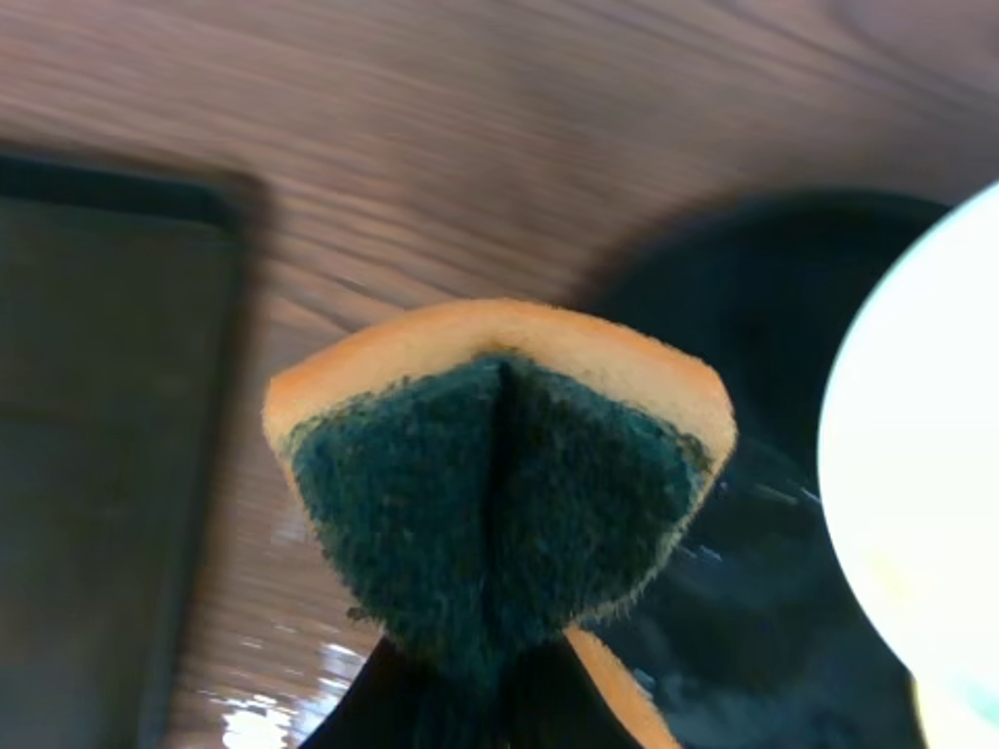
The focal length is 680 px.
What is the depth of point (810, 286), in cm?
34.2
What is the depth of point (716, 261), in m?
0.34
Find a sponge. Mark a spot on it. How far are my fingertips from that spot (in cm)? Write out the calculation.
Where the fingertips would meet: at (469, 614), depth ≈ 9.5 cm
Sponge: at (500, 437), depth ≈ 6.6 cm
Forward = object depth − fingertip depth = 6.6 − 9.5 = -2.9 cm
Right of the fingertips ≈ 0.3 cm
Down from the fingertips ≈ -2.8 cm
Straight-line distance = √(forward² + right² + down²) = √((-2.9)² + 0.3² + (-2.8)²) = 4.0 cm
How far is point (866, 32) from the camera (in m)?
0.37
